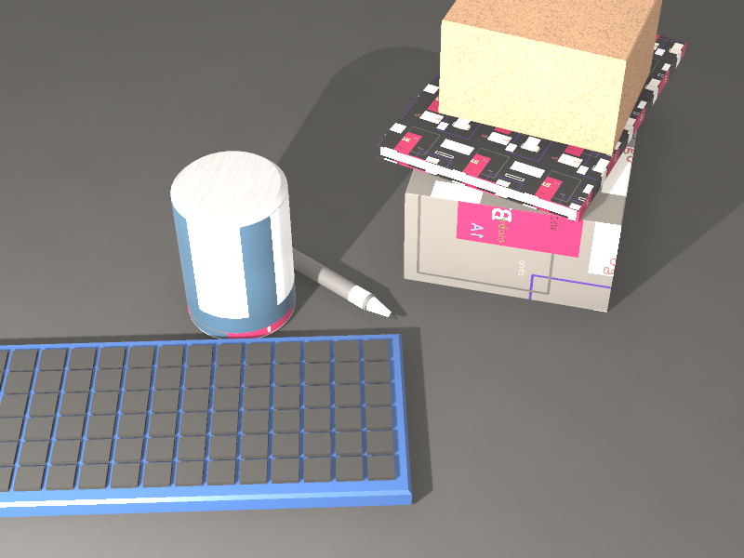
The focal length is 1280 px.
Input: distance camera the can located at (234, 244)
In inches, please. Roughly is fine.
Output: 31 inches
Input: Is the box located at (548, 66) in excess of 60 inches from the lens?
Output: no
Input: Does the gap between the lens and the keyboard located at (203, 425) exceed 39 inches?
Output: no
Input: distance from the keyboard located at (203, 425) to the box located at (548, 66)? In inches, please. Roughly is fine.
Output: 13 inches
Input: between point (47, 418) and point (369, 108) which is further from camera
Output: point (369, 108)
Input: Of the two, the marker located at (338, 285) and point (189, 504), which one is farther back?
Output: the marker located at (338, 285)
Input: Which one is more in the foreground, point (131, 118) or point (47, 484)?
Output: point (47, 484)
